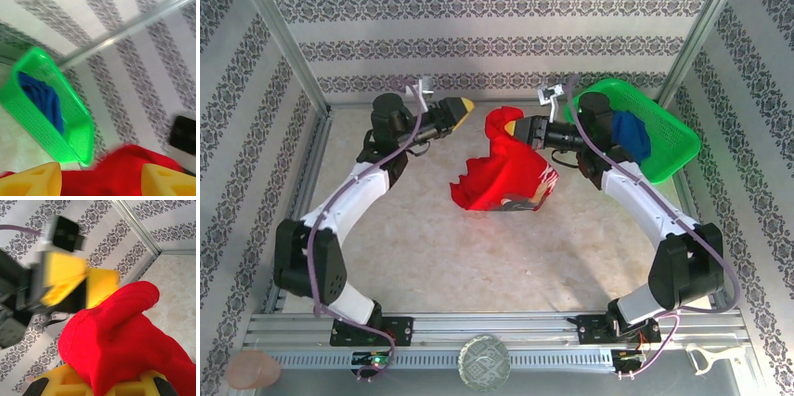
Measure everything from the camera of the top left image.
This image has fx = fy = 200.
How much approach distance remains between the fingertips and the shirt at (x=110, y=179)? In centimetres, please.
2.9 cm

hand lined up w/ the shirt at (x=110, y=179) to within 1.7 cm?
No

